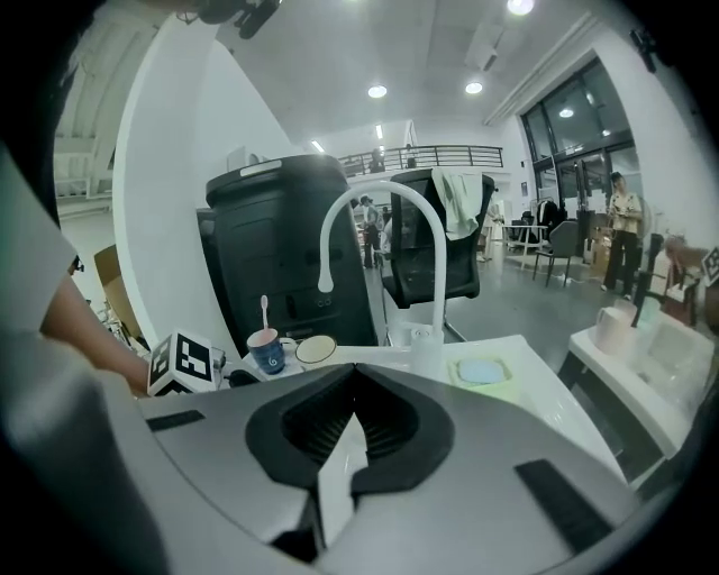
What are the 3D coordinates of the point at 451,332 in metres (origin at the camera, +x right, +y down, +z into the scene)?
(0.713, 0.384, 1.166)

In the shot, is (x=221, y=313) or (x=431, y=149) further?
(x=431, y=149)

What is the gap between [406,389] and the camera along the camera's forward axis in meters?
0.072

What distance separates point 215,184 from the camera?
0.391 metres

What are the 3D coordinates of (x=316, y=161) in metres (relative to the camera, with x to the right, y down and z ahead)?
(-0.124, -0.368, 0.440)

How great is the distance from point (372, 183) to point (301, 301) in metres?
0.462

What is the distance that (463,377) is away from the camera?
0.854 ft

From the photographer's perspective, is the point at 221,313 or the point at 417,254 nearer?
the point at 221,313

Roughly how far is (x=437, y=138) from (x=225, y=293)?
6960 mm

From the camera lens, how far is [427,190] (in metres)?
0.597

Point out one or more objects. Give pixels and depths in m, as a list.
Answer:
- soap dish (480, 370): 0.262 m

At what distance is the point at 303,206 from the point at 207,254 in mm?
423

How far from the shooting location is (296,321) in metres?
0.589

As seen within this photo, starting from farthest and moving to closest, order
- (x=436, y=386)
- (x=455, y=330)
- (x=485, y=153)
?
(x=485, y=153) → (x=455, y=330) → (x=436, y=386)

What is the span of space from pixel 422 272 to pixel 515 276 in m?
2.409

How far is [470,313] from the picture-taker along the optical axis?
141.0cm

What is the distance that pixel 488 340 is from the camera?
32.4cm

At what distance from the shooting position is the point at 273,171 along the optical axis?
0.413 m
